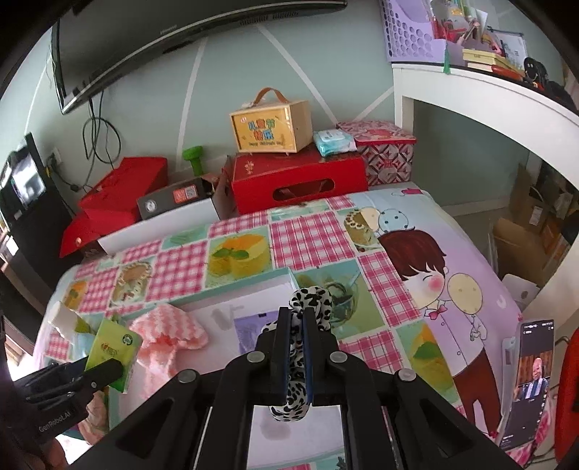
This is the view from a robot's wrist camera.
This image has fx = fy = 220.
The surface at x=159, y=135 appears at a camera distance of 57.3 cm.
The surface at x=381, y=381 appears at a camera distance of 6.2 cm.
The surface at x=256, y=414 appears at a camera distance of 18.7 cm.
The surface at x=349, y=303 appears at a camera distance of 27.2 cm.
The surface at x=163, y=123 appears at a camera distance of 54.9 cm.
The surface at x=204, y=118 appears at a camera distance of 57.4 cm.
